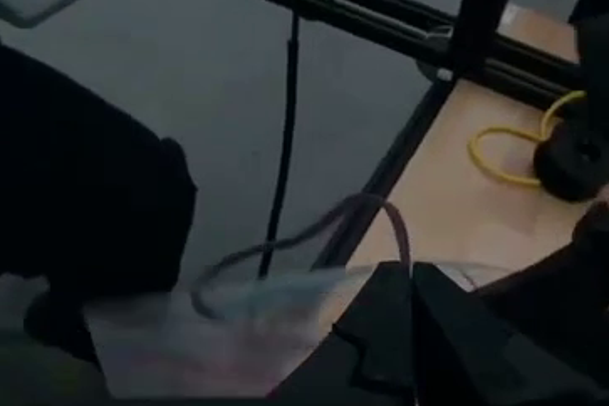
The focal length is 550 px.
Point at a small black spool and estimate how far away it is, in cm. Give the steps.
Pixel: (577, 160)
Endpoints: (548, 139), (601, 186)
Span in the image = sqrt((601 - 548)^2 + (186 - 139)^2) = 71 px
True span: about 5.8 cm
Distance = focal length * true span / span in the image = 550 * 5.8 / 71 = 44.9 cm
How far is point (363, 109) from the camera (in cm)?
159.9
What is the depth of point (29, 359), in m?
0.982
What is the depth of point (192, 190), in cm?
59.5
